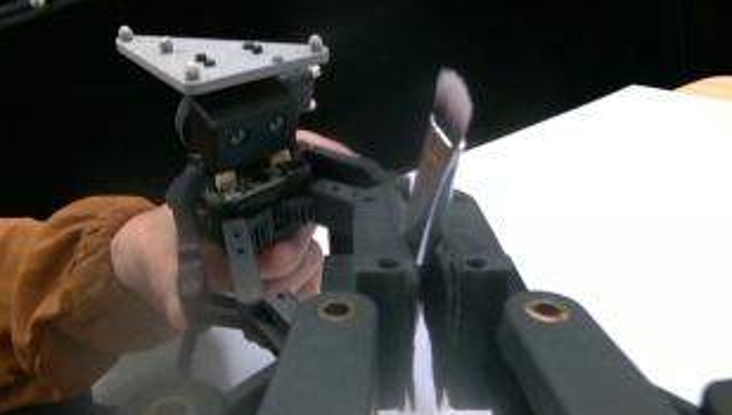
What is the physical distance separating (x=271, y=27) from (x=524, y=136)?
0.582 m

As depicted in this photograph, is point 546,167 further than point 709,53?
No

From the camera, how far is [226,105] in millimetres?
205

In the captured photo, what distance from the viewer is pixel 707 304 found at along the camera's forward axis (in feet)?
0.889

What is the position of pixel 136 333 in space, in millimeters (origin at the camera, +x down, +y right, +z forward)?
(75, -137, 307)

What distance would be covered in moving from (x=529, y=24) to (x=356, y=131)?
384 mm

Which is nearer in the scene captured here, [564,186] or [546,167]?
[564,186]

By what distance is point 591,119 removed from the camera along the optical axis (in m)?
0.525

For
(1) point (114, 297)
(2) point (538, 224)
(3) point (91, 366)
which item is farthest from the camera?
(2) point (538, 224)

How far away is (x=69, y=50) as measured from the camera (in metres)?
0.909

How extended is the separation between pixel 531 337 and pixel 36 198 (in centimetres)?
113.6

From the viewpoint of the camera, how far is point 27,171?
96.7 centimetres

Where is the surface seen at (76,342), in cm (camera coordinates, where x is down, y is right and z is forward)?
(7.9, -17.0, 30.1)

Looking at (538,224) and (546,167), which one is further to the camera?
(546,167)

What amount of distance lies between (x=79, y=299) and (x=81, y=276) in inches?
0.52

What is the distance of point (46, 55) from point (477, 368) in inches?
41.63

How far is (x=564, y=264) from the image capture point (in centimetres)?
33.8

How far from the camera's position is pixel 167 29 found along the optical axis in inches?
36.55

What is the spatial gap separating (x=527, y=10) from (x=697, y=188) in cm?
69.4

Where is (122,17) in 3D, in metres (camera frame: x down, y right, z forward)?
(-0.340, -0.437, 0.906)

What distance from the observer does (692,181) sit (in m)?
0.372

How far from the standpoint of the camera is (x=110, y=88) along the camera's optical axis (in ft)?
3.097

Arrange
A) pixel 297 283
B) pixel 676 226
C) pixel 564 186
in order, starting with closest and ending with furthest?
1. pixel 297 283
2. pixel 676 226
3. pixel 564 186
